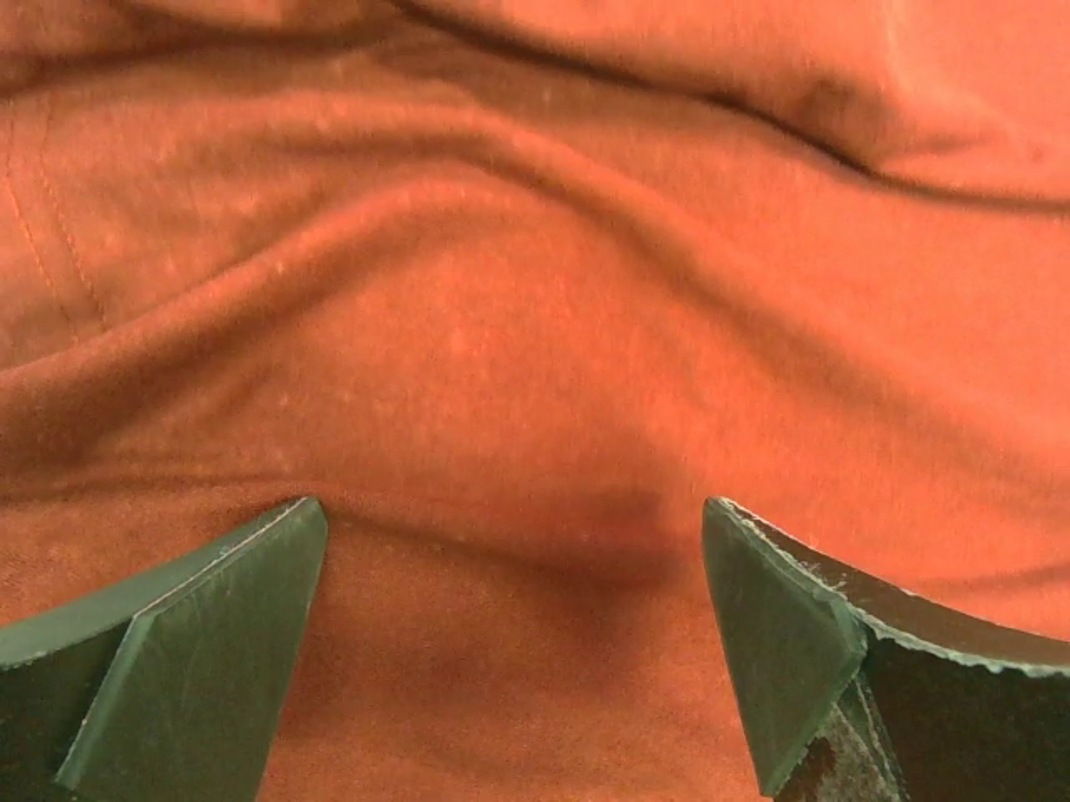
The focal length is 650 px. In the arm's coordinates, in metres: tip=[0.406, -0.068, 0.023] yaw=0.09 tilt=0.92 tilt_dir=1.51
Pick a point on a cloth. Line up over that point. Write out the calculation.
Cloth: pixel (519, 279)
Spot straight below the gripper: (503, 509)
Offset right in the image: about 0.003 m
Offset up in the image: about 0.057 m
Image right, in the arm's axes = (cos(yaw), sin(yaw)) = (cos(0.09), sin(0.09)) = (0.996, 0.090)
Image up, in the arm's axes = (-sin(yaw), cos(yaw)) = (-0.090, 0.996)
Move = offset right * image right + offset up * image up = 0.003 * (0.996, 0.090) + 0.057 * (-0.090, 0.996) = (-0.002, 0.057) m
Target = tip + move = (0.406, -0.068) + (-0.002, 0.057) = (0.404, -0.011) m
Distance to move = sqrt((-0.002)^2 + 0.057^2) = 0.057 m
Lined up to begin with (within 0.02 m)? 0.057 >= 0.02, so no
